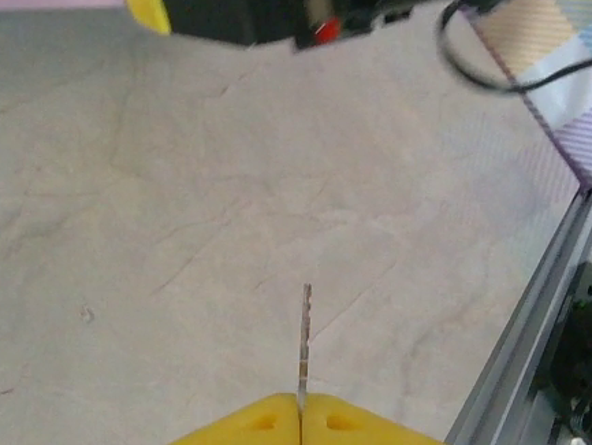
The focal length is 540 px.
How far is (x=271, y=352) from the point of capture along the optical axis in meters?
0.255

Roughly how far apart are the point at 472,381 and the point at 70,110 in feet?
0.920

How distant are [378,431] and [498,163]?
485 mm

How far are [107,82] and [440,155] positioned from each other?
28.4cm

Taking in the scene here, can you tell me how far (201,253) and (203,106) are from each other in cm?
9.2

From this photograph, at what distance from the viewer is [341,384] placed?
272 mm

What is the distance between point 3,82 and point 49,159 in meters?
0.039

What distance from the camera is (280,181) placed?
31.2 cm

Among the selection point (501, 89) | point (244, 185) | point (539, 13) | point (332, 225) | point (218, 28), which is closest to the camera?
point (218, 28)

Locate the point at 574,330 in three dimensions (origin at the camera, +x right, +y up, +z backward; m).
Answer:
(0.226, -0.087, -0.431)

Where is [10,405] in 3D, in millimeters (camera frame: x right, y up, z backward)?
(-96, -61, -178)

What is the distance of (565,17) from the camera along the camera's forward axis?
2.148 ft

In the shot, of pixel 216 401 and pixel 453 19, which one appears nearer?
pixel 216 401

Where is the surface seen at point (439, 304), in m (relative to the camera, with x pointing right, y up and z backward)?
(0.095, -0.054, -0.354)

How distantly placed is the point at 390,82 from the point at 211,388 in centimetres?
31.5

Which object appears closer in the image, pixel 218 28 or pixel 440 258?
pixel 218 28

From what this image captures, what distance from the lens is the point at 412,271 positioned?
13.87 inches

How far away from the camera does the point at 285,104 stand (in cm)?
34.6

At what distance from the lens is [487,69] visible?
2.032 feet

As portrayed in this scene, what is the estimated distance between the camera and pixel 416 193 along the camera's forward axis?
0.399m

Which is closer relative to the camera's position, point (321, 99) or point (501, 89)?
point (321, 99)

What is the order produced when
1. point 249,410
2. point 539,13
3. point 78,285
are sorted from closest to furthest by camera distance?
point 249,410, point 78,285, point 539,13

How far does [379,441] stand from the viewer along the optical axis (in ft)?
0.242
